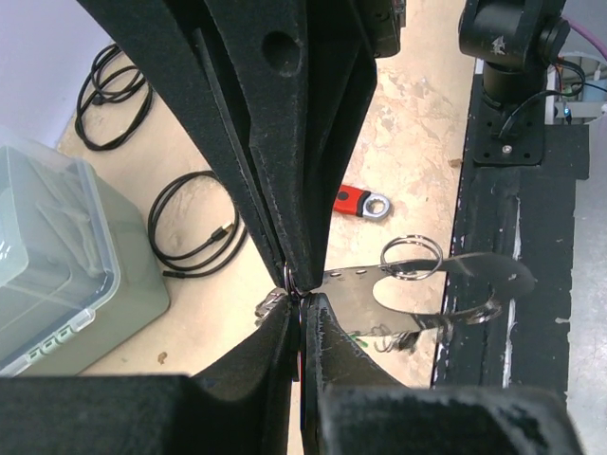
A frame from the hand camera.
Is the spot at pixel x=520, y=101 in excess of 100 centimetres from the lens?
no
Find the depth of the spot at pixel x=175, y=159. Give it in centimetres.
63 centimetres
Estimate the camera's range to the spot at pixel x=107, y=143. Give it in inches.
28 inches
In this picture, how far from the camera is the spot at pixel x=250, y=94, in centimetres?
9 centimetres
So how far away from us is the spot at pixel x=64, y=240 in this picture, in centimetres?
42 centimetres
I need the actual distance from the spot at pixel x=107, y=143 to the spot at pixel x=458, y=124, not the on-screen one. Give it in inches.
22 inches
